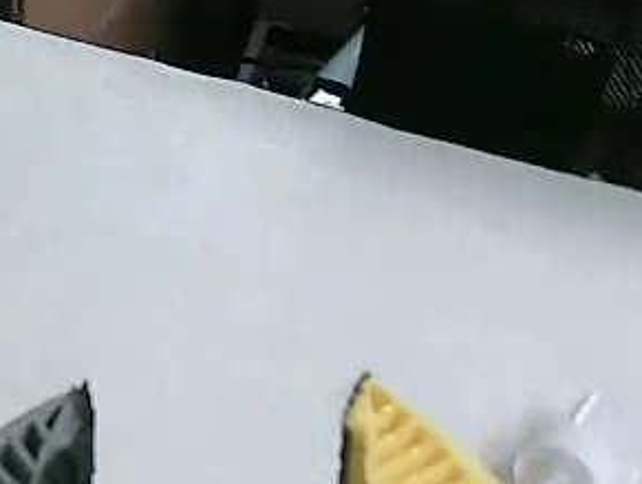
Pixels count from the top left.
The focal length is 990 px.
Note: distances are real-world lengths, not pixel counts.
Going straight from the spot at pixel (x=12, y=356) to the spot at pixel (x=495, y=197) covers 0.231 metres.
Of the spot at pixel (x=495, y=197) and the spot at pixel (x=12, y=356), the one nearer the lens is the spot at pixel (x=12, y=356).
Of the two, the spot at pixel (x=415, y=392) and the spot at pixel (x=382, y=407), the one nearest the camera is the spot at pixel (x=382, y=407).
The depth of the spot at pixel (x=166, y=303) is 0.339 metres.
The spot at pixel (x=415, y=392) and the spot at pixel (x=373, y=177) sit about 0.132 metres from each other.
